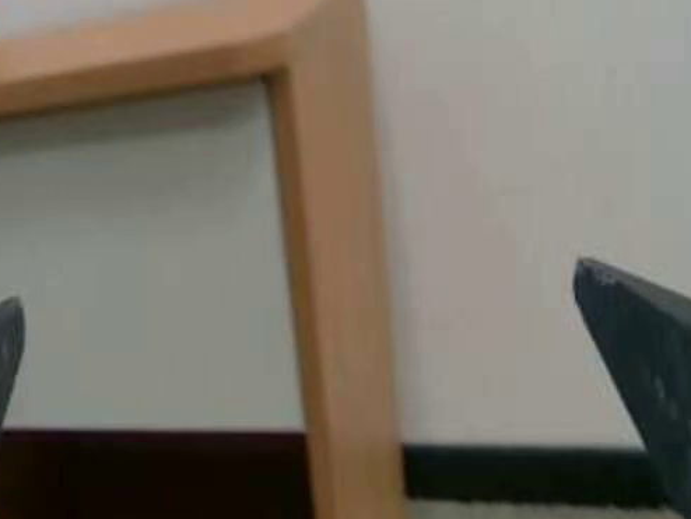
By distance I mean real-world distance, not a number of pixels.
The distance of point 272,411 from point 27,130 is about 18.4 cm.
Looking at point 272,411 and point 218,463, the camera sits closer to point 272,411.
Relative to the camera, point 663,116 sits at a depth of 68.2 cm.
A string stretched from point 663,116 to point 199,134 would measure 50.3 cm.
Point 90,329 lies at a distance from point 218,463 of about 37.8 cm.
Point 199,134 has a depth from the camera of 34.7 cm.
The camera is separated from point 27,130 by 35.7 cm.
